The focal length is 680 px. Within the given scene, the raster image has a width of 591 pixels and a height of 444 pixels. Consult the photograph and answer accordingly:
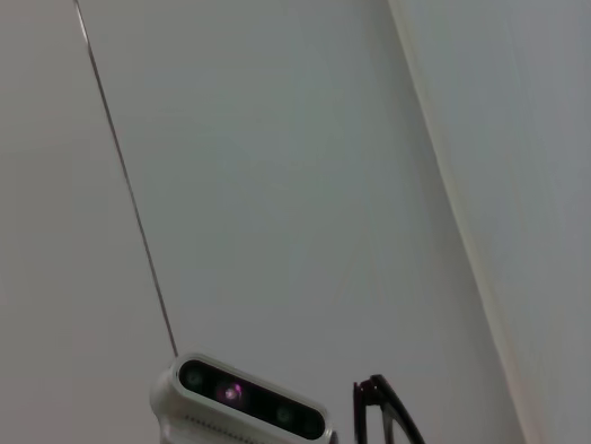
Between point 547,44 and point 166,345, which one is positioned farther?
point 166,345

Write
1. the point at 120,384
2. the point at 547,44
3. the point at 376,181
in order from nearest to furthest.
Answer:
the point at 547,44 < the point at 120,384 < the point at 376,181

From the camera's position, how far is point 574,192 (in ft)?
2.03

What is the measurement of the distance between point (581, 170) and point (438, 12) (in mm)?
243

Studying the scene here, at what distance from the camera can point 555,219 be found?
655mm

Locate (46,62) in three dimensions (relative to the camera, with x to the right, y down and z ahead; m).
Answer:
(-0.253, -0.162, 0.700)

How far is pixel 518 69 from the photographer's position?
0.64 metres

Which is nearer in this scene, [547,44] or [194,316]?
[547,44]

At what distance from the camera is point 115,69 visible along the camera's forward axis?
71.6 centimetres

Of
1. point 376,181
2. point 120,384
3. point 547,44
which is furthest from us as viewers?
point 376,181

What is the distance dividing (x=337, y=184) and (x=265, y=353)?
0.20 meters

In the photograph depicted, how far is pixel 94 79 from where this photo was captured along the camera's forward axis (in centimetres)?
71.0

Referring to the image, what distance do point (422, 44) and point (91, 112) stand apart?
0.37 metres

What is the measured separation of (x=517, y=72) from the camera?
2.124ft

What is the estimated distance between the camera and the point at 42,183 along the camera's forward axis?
68.9cm

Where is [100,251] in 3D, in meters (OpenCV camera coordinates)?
(-0.198, 0.030, 0.697)

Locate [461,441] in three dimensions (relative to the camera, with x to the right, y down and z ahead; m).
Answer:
(0.188, 0.247, 0.779)

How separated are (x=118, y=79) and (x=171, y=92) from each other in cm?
5.5

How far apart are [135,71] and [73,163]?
0.381 ft

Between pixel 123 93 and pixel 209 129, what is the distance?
95mm

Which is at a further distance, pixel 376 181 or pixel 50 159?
pixel 376 181

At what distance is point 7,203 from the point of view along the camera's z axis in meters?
0.68

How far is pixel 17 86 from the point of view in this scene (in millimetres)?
692
